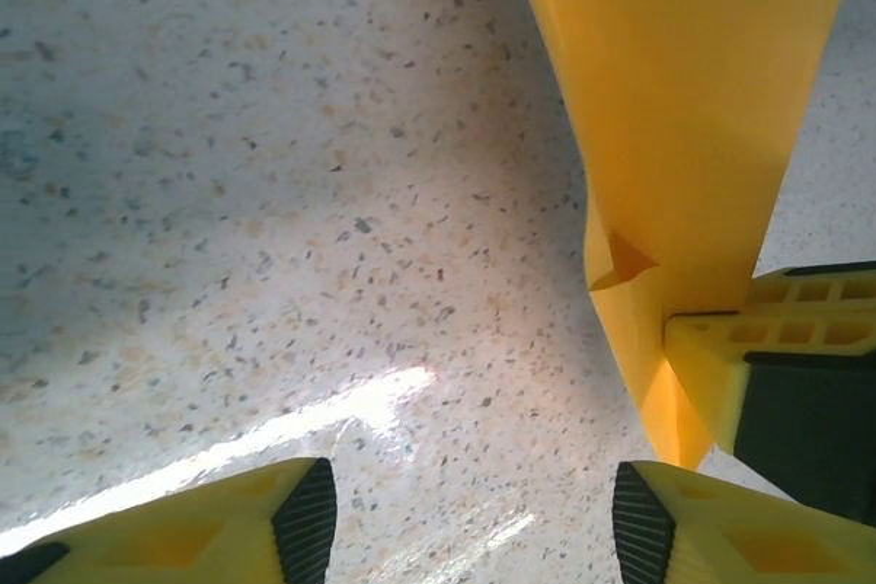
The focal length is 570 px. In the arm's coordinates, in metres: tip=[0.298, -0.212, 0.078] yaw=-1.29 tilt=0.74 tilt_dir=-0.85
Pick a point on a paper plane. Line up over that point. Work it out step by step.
Paper plane: pixel (684, 105)
Where the gripper would land: (305, 375)
Gap right in the picture ≈ 0.072 m
Gap up in the picture ≈ 0.067 m
Picture right, in the arm's axes = (cos(yaw), sin(yaw)) = (cos(-1.29), sin(-1.29)) = (0.277, -0.961)
Picture up, in the arm's axes = (-sin(yaw), cos(yaw)) = (0.961, 0.277)
Move = gap right × picture right + gap up × picture up = 0.072 × (0.277, -0.961) + 0.067 × (0.961, 0.277) = (0.084, -0.051) m
Goal = tip + move = (0.298, -0.212) + (0.084, -0.051) = (0.382, -0.263) m
Length of the move = √(0.084² + (-0.051)²) = 0.098 m
Already lined up (within 0.02 m)? 0.098 ≥ 0.02, so no
